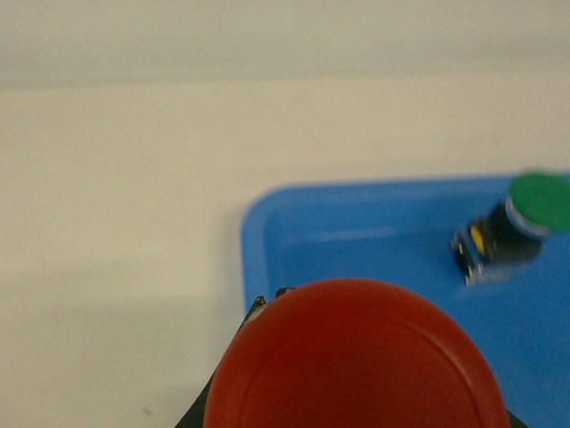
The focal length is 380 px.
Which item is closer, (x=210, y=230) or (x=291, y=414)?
(x=291, y=414)

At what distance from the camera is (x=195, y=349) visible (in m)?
0.214

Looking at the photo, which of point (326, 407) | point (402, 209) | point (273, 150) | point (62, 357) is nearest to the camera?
point (326, 407)

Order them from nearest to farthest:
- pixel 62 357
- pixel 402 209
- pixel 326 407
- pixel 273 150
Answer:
pixel 326 407, pixel 62 357, pixel 402 209, pixel 273 150

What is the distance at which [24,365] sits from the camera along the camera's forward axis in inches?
8.08

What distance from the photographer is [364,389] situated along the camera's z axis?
64 millimetres

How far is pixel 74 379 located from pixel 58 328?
3.2cm

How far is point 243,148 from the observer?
0.307 meters

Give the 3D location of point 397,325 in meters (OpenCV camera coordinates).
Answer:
(0.021, 0.021, 0.071)

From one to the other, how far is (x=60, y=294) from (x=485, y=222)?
0.837 feet

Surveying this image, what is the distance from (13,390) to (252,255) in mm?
143

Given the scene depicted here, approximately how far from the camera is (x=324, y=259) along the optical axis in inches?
9.79

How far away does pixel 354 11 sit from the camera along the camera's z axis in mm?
367

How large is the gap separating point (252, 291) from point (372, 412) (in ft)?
0.473

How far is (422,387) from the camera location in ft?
0.210

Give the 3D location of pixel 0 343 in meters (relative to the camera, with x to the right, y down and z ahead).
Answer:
(-0.158, 0.072, 0.210)

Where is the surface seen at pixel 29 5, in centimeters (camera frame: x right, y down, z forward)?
(-21.1, -17.3, 32.2)

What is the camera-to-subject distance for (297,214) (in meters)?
0.243

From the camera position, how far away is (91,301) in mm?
226

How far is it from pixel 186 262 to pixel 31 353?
0.316 feet

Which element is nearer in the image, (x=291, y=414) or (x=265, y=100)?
(x=291, y=414)

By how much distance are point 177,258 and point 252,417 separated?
0.630 ft

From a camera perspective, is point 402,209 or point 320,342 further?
point 402,209
